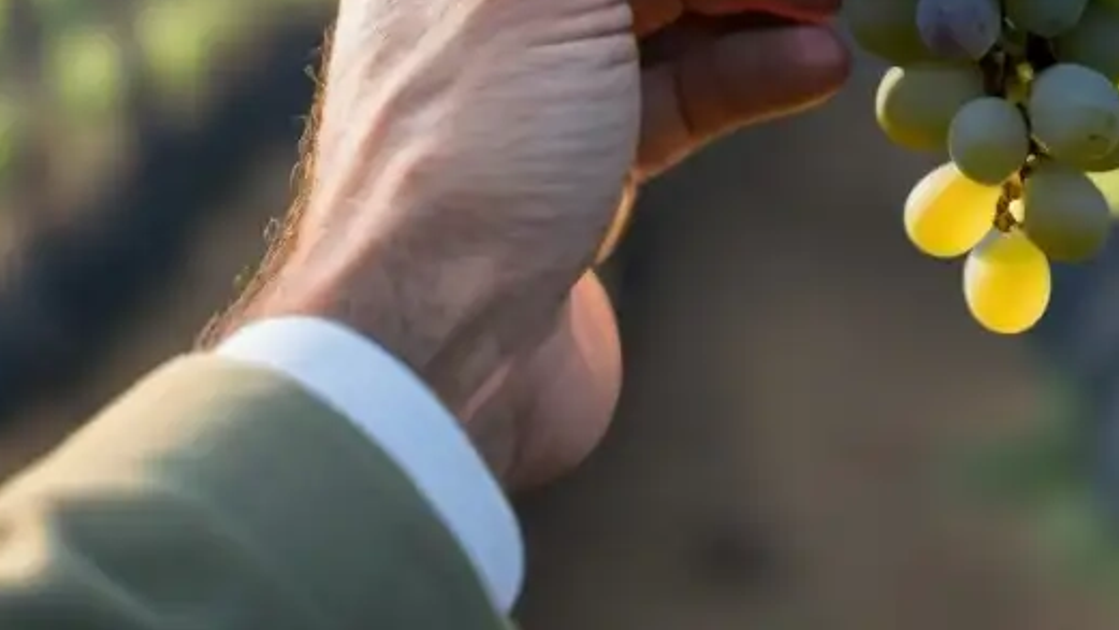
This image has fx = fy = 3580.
range to the white shirt cuff at (398,433): 30.1 inches
farther item, the surface at (974,119) vs the surface at (789,48): the surface at (789,48)
distance camera to the surface at (411,164): 31.3 inches
the surface at (239,388) depth (from camera): 29.7 inches
line length the surface at (789,48) to the white shirt cuff at (398,433): 6.7 inches
